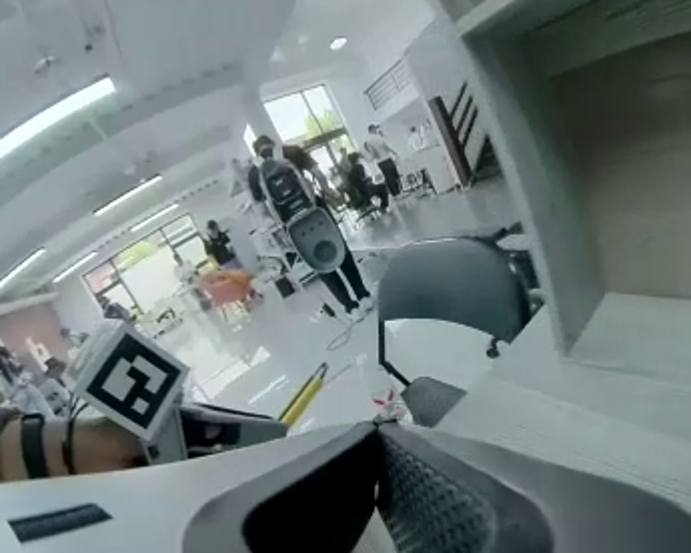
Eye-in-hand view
**Question:** In this picture, how far from the camera is pixel [143, 77]?
A: 90.5 inches B: 462.0 inches C: 155.8 inches D: 268.3 inches
**Answer:** A

**Question:** Tell me the distance between the camera and pixel [495, 69].
A: 4.4 inches B: 8.6 inches C: 2.3 inches
**Answer:** B

**Question:** Depth to pixel [661, 283], please.
A: 4.7 inches B: 2.4 inches C: 9.4 inches D: 1.2 inches
**Answer:** C

**Question:** How far back is pixel [425, 83] relative to pixel [613, 195], as seen by the camera?
A: 128.3 inches B: 71.7 inches
**Answer:** A

